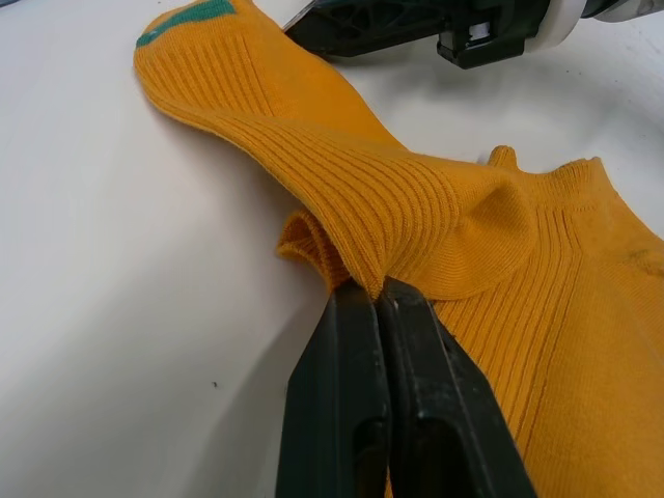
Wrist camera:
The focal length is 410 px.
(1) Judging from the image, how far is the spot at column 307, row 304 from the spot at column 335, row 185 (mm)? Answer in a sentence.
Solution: The distance separating the spot at column 307, row 304 and the spot at column 335, row 185 is roughly 38 millimeters.
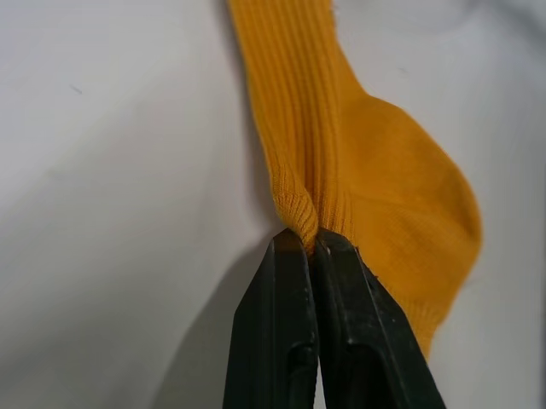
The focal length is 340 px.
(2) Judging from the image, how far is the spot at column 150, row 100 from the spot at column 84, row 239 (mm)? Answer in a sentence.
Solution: The distance separating the spot at column 150, row 100 and the spot at column 84, row 239 is roughly 47 millimeters.
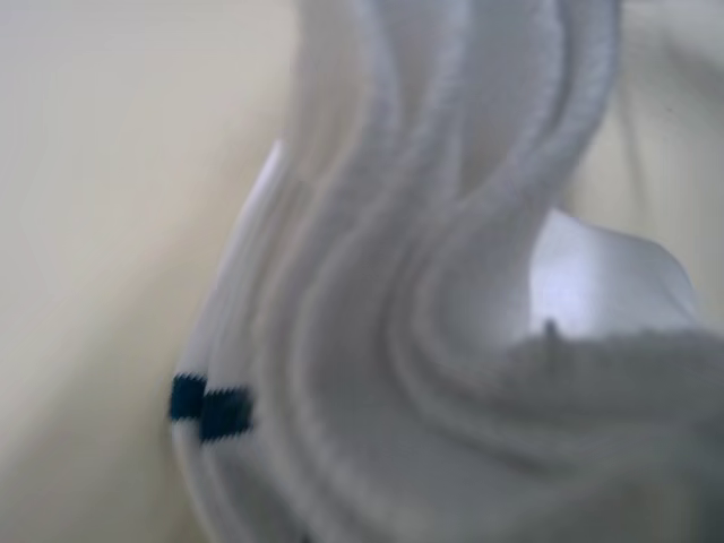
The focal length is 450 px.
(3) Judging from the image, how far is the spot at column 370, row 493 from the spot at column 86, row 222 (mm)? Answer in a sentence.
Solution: The distance separating the spot at column 370, row 493 and the spot at column 86, row 222 is roughly 96 millimeters.
